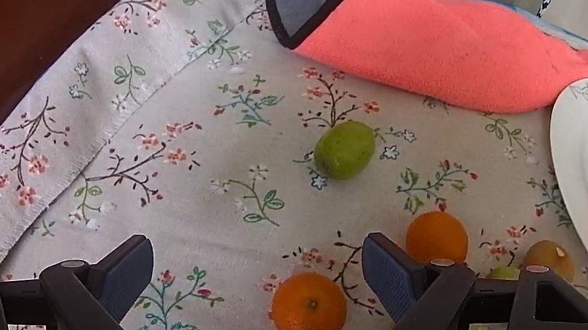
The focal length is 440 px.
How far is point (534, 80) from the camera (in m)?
0.270
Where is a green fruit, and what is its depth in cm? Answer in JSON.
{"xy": [344, 151], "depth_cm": 22.2}
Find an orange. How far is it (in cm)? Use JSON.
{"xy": [309, 304], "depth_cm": 17.1}
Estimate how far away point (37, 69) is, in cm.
24.3
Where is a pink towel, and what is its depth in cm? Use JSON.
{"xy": [376, 24], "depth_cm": 28.0}
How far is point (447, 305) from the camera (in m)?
0.079
